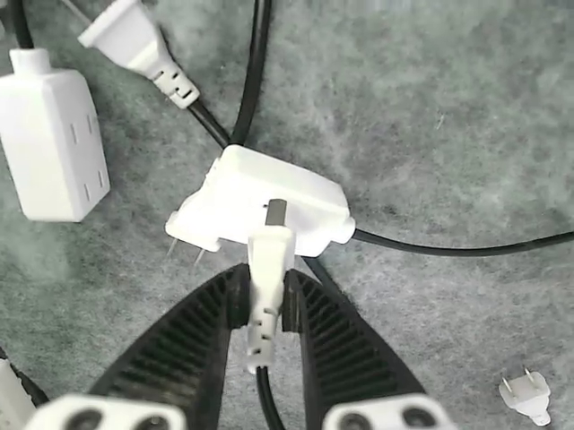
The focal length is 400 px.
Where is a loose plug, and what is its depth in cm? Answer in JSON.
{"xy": [130, 36], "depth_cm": 13.1}
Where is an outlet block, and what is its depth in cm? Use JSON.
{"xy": [49, 143], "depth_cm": 13.2}
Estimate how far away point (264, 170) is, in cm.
14.2
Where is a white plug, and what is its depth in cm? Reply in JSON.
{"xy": [269, 246], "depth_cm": 12.8}
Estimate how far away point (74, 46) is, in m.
0.142
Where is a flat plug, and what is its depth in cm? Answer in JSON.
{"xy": [277, 215], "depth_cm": 13.5}
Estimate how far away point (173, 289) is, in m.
0.198
